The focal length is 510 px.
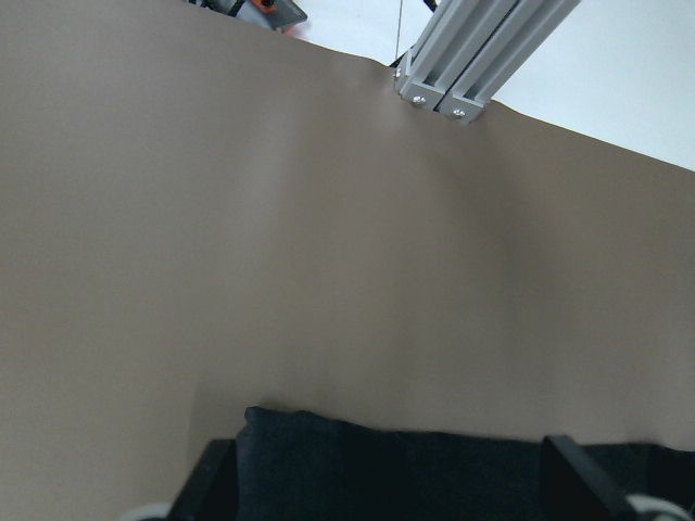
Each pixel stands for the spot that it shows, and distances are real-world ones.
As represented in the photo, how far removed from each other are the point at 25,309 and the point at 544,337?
31.6 cm

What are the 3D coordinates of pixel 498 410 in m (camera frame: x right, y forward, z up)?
(0.095, 0.317, -0.093)

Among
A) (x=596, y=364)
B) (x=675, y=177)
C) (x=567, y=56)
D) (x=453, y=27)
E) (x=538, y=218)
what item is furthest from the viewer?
(x=567, y=56)

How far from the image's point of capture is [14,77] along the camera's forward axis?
0.30 meters

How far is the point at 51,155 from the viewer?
0.956 feet

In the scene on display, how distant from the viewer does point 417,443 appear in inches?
11.44

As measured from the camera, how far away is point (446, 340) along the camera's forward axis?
32.6 centimetres

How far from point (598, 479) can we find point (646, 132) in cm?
56.3

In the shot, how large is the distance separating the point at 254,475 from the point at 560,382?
0.21m

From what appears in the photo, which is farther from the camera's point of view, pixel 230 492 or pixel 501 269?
pixel 501 269

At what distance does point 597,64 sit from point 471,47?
13.98 inches

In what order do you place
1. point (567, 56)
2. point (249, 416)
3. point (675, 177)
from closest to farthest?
point (249, 416) → point (675, 177) → point (567, 56)

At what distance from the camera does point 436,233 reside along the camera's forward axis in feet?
1.17

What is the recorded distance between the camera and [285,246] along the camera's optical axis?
1.035 ft

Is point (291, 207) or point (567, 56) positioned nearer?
point (291, 207)

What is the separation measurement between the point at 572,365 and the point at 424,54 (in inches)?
9.38

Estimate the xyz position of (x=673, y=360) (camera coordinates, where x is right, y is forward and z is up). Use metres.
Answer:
(0.246, 0.380, -0.074)

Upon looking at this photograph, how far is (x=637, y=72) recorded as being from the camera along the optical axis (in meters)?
0.62

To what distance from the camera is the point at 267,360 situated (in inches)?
11.15

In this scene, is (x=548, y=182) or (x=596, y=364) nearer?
(x=596, y=364)

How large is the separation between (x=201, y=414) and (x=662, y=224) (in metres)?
0.40

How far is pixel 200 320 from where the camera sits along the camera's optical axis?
281 millimetres

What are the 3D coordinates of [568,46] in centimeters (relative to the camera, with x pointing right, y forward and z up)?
(26.1, 59.6, 25.7)
